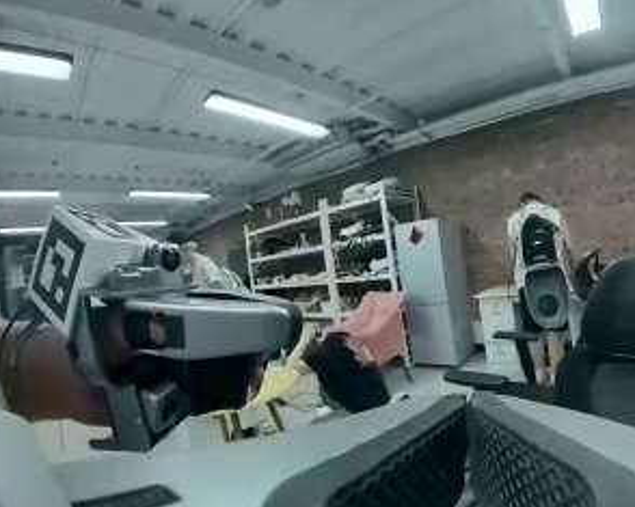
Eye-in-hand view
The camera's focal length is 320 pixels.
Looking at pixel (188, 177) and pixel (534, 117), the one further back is pixel (188, 177).
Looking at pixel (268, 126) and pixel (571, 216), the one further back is pixel (268, 126).
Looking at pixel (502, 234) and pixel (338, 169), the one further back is pixel (338, 169).
